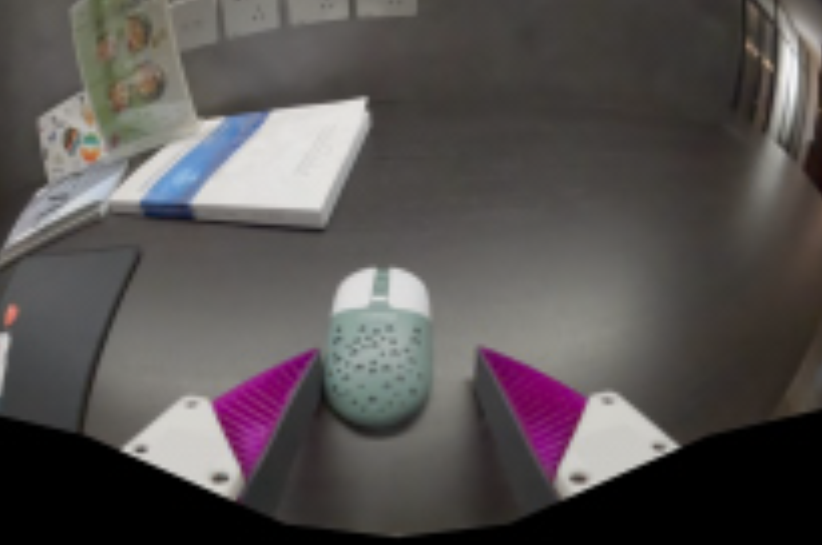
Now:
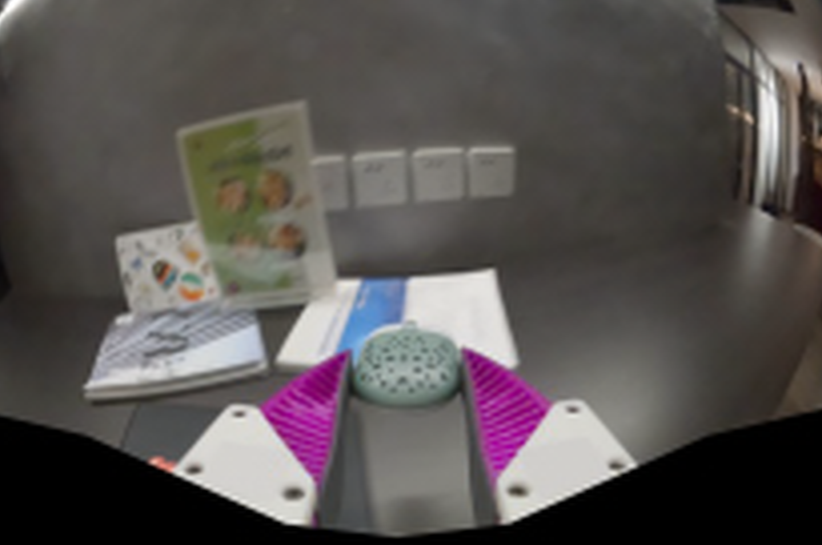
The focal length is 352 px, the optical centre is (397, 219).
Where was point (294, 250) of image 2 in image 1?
[155, 90]
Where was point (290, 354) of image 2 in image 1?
[125, 191]
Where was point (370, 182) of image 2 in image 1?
[240, 10]
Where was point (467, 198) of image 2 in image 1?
[353, 18]
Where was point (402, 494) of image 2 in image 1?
[130, 353]
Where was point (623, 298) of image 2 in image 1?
[557, 156]
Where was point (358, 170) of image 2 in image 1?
[227, 0]
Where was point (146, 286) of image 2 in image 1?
[58, 156]
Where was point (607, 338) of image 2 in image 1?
[506, 199]
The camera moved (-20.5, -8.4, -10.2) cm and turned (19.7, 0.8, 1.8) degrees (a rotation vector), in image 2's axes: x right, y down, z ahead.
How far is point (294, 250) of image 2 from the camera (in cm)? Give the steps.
Same point in image 1: (155, 90)
Lens distortion: too large to triangulate
Depth ≈ 53.6 cm
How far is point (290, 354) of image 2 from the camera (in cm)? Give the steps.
Same point in image 1: (125, 191)
Lens distortion: too large to triangulate
Depth ≈ 41.8 cm
